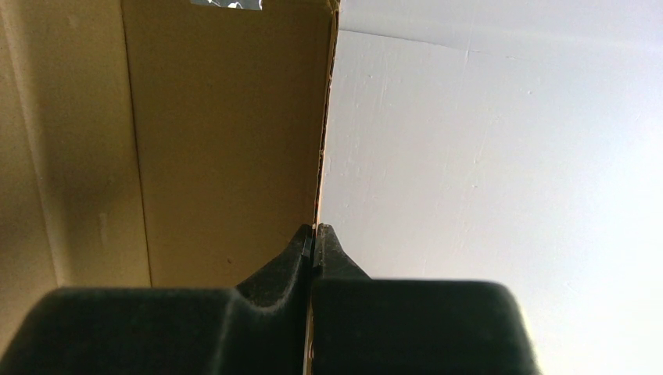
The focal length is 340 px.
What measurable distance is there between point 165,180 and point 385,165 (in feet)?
1.420

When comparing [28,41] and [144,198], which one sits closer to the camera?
[28,41]

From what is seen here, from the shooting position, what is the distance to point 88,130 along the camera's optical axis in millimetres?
135

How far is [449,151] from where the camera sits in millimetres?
550

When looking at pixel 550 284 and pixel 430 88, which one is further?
pixel 550 284

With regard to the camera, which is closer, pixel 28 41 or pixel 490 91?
pixel 28 41

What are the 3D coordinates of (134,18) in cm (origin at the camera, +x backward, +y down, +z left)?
(-14.2, -7.3, 8.4)

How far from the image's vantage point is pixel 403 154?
557 mm

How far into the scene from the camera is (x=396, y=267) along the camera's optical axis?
0.600 meters

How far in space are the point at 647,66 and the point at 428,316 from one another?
0.677 meters

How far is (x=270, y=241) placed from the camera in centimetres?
17.5

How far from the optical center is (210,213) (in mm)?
173

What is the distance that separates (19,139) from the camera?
109 mm

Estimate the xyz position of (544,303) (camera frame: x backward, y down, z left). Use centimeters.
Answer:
(-58.9, 19.8, -37.3)

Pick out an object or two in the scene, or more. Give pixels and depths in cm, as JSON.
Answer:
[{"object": "raised wall", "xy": [227, 141], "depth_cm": 15.7}]

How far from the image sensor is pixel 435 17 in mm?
509

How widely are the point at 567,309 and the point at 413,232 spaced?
0.304 m

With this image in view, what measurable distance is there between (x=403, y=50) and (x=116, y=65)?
462 millimetres
